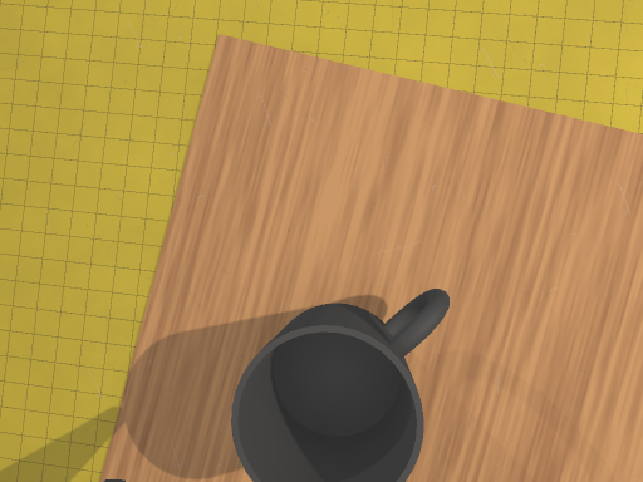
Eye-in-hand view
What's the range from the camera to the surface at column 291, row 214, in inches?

12.7 in

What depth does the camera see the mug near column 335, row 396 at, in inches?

12.3 in

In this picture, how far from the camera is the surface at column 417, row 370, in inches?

12.4 in

